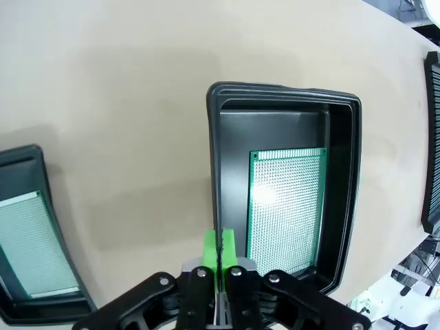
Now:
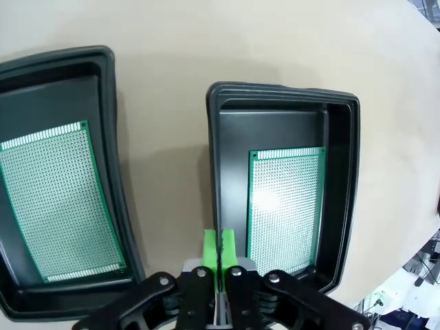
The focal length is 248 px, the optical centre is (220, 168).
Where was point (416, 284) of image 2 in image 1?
[401, 293]
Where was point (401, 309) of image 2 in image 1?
[387, 317]
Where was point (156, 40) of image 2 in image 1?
[81, 121]
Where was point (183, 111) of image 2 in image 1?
[109, 176]
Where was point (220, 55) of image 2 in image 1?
[135, 124]
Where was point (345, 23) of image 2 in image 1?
[280, 56]
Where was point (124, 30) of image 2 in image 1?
[56, 116]
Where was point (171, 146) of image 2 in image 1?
[103, 203]
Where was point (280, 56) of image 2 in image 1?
[197, 111]
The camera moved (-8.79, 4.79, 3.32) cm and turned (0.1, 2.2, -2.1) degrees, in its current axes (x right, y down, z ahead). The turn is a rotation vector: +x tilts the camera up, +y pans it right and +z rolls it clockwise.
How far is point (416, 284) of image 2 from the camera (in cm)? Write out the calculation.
In image 1: (401, 293)
Lens distortion: too large to triangulate
Estimated depth ≈ 54.9 cm
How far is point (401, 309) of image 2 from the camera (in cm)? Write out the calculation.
In image 1: (387, 317)
Lens distortion: too large to triangulate
Estimated depth ≈ 57.3 cm
